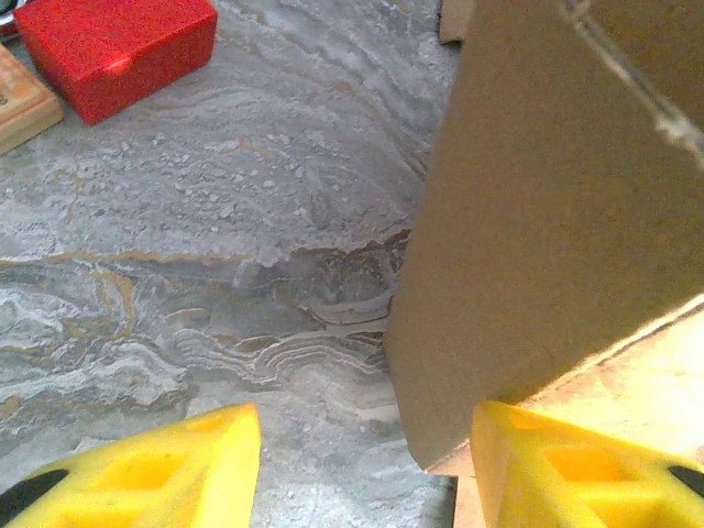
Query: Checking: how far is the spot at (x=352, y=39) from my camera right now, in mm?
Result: 226mm
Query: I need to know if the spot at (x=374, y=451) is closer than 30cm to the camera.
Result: yes
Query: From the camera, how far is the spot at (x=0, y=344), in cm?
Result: 14cm
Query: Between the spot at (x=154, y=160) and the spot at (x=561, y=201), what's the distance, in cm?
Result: 16cm
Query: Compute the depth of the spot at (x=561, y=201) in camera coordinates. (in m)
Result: 0.06m
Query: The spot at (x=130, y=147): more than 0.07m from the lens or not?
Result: yes
